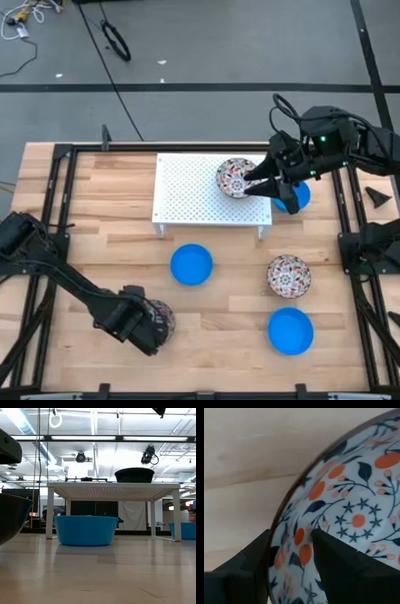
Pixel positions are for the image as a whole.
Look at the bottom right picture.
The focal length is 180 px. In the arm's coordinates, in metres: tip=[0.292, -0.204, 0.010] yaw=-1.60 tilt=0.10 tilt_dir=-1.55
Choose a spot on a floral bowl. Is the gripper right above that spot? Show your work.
Floral bowl: at (375, 501)
Where the gripper would land: (294, 538)
Gap right in the image ≈ 0.051 m
Gap up in the image ≈ 0.022 m
Image right, in the arm's axes = (cos(yaw), sin(yaw)) = (cos(-1.60), sin(-1.60)) = (-0.029, -1.000)
Image up, in the arm's axes = (-sin(yaw), cos(yaw)) = (1.000, -0.029)
Move = gap right * image right + gap up * image up = 0.051 * (-0.029, -1.000) + 0.022 * (1.000, -0.029) = (0.021, -0.052) m
New position = tip + move = (0.292, -0.204) + (0.021, -0.052) = (0.313, -0.256) m
Length of the move = sqrt(0.021^2 + (-0.052)^2) = 0.056 m
Lined up (within 0.02 m)? 0.056 >= 0.02, so no
